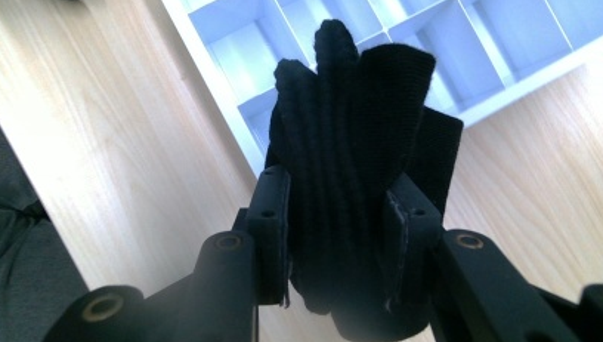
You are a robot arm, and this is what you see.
1. Are the camera and the surface at <34, 96> less than 10 cm apart?
no
2. If I'm looking through this camera, how far away is the surface at <268, 298> (centimeters)?
7.8 cm
3. distance camera the surface at <333, 233>
Report lengths in centimeters.
9.1 cm
4. Please verify whether the lens is less than 60 cm from the surface at <269, 322>.
yes
5. What's the distance from my viewpoint to the surface at <203, 151> (centimeters)?
27.0 cm
6. Camera-to-surface at <250, 68> range (centimeters)?
27.0 cm
7. The surface at <482, 199> — depth (centimeters)?
28.5 cm
